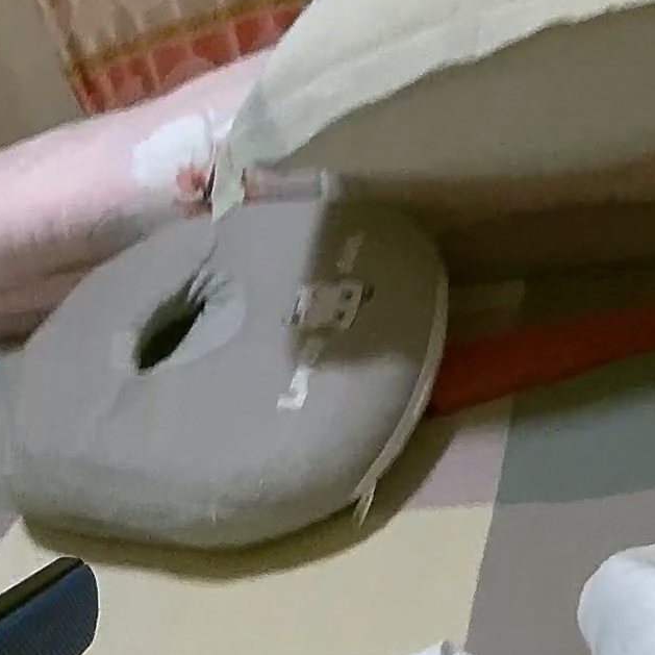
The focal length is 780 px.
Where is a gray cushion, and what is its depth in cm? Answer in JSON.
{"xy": [220, 395], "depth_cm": 44.4}
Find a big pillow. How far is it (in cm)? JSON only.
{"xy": [584, 17], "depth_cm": 32.6}
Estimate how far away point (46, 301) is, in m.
0.763
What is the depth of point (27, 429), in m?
0.463
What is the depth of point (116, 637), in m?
0.400
